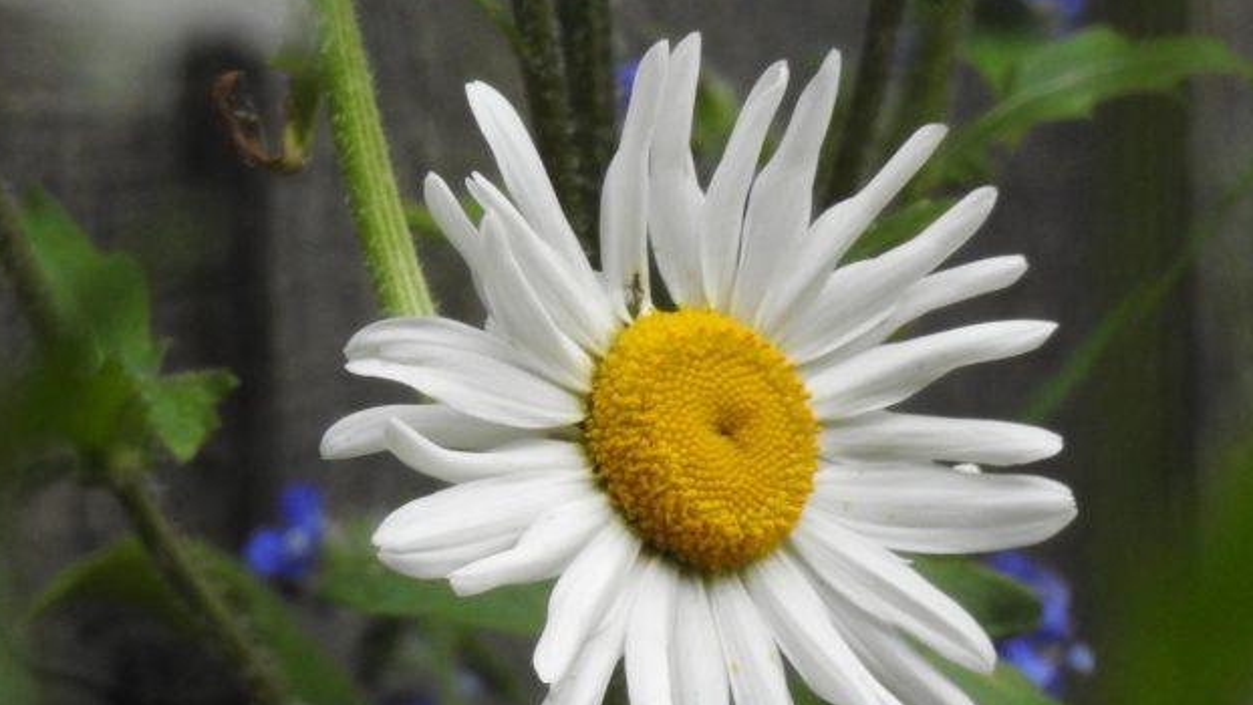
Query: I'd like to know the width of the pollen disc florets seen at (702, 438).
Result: about 1.9cm
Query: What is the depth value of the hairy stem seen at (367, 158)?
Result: about 24.2cm
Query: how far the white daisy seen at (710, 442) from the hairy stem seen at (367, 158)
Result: about 3.2cm
